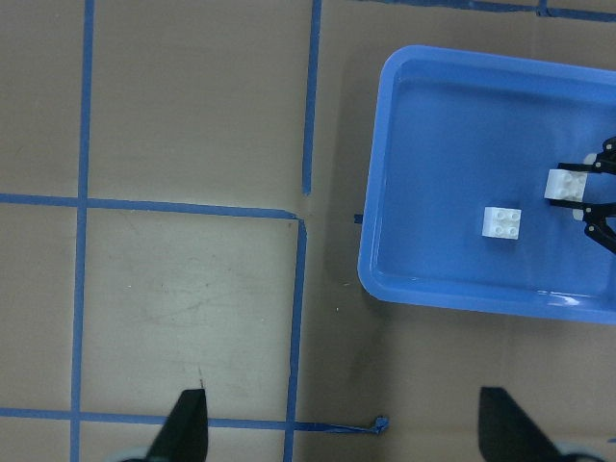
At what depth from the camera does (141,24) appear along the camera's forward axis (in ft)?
1.558

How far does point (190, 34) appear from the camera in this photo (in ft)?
1.565

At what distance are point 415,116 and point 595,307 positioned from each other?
28.6 centimetres

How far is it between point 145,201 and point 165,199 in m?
0.021

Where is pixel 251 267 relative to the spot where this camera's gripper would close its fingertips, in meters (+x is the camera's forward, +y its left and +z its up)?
(0.336, 0.078, 0.019)

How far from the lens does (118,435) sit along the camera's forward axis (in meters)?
0.504

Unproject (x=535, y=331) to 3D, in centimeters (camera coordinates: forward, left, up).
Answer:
(51.2, -25.8, -11.3)

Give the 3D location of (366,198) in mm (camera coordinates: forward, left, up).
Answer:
(466, -58, 36)

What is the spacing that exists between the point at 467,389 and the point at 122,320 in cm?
39.8

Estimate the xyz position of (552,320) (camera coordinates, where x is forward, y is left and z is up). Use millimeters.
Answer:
(511, -278, -101)

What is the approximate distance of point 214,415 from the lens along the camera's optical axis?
50.6cm

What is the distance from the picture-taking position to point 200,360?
501 millimetres

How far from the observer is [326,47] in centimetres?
48.3

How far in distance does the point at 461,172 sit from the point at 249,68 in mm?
258

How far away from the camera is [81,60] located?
0.476m

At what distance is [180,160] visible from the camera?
48.6cm

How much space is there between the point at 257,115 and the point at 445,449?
435 mm

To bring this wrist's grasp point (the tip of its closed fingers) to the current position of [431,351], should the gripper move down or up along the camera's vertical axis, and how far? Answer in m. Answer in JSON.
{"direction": "down", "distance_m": 0.078}

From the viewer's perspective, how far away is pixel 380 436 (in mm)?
513

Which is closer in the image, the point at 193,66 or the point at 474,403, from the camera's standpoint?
the point at 193,66

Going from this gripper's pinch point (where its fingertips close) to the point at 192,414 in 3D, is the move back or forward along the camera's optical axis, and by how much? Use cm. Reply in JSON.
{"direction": "back", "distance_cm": 3.2}

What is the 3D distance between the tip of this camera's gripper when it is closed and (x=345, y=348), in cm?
35.4

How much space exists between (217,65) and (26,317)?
34.7 centimetres
